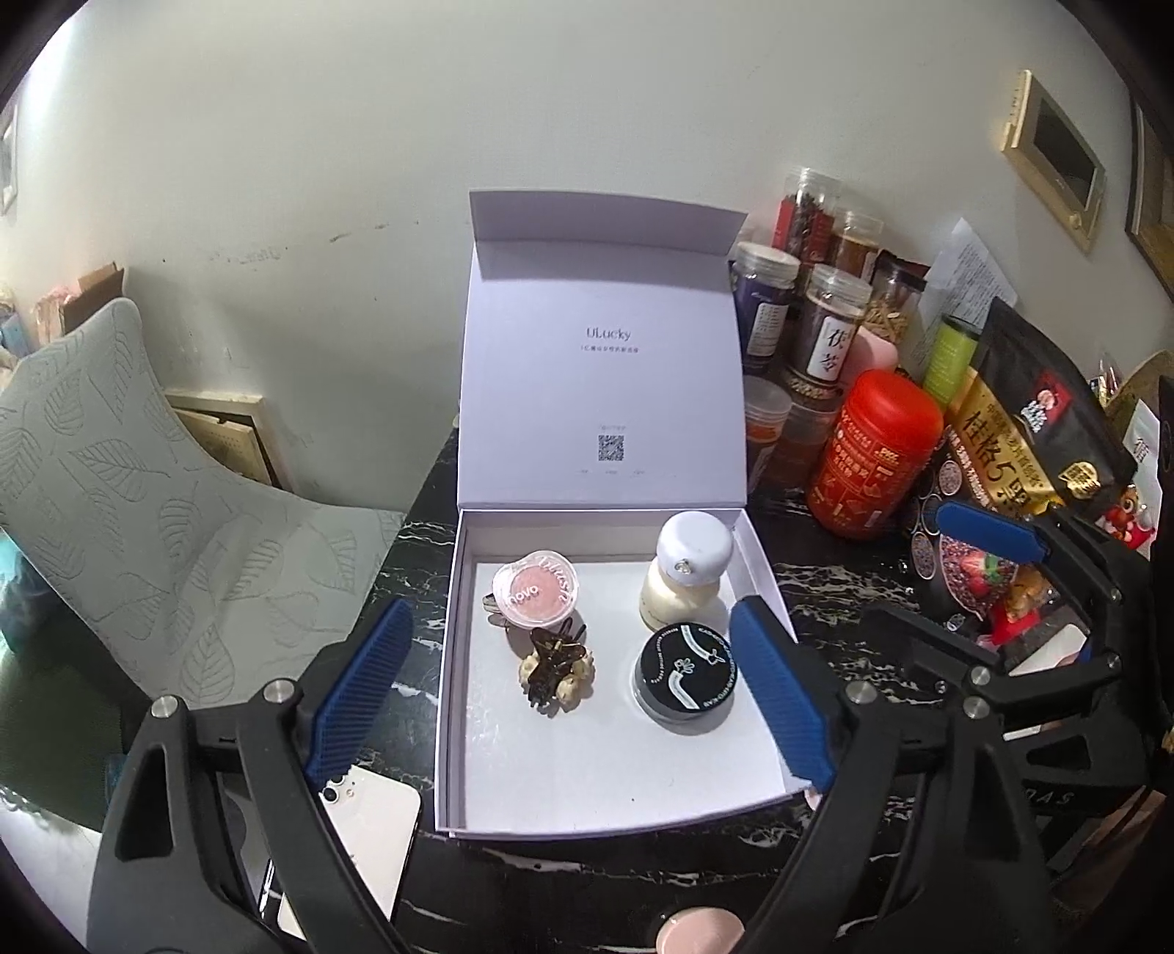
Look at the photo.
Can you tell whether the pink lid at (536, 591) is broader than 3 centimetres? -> yes
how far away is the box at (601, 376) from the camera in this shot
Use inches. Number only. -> 13.4
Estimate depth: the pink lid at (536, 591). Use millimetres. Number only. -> 285
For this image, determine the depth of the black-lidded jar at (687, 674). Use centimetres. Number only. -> 26.3
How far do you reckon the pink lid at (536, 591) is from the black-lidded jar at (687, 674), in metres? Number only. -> 0.113
